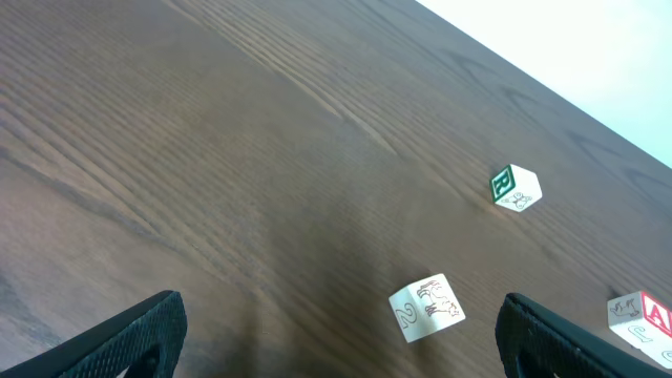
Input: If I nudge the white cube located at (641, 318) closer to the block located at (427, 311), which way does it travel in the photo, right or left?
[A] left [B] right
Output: [A]
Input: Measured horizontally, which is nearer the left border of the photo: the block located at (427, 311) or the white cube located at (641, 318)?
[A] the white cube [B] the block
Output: [B]
